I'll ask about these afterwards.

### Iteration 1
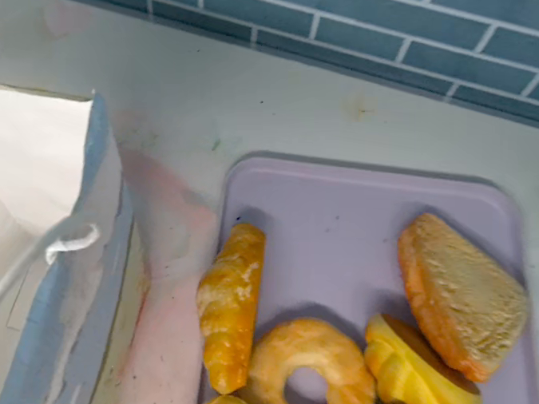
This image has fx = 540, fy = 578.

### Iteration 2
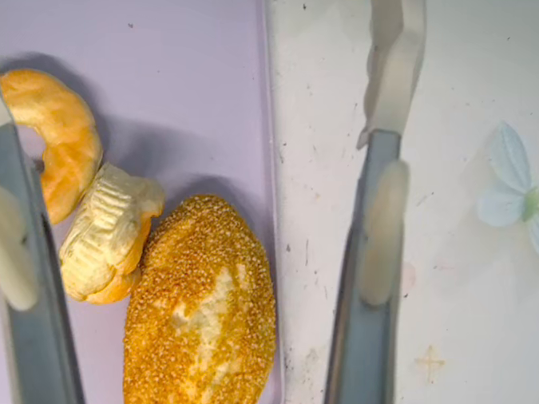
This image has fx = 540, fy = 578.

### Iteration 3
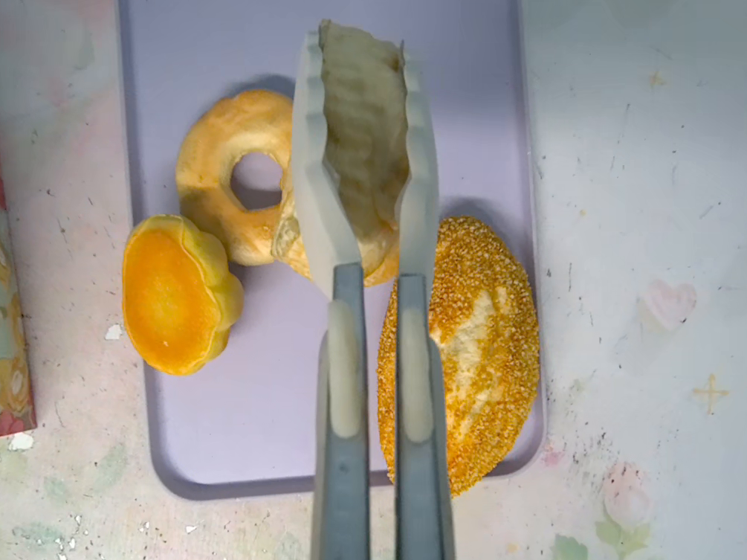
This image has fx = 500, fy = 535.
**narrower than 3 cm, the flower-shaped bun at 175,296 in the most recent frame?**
no

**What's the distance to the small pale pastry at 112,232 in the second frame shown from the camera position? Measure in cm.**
Around 30.8 cm.

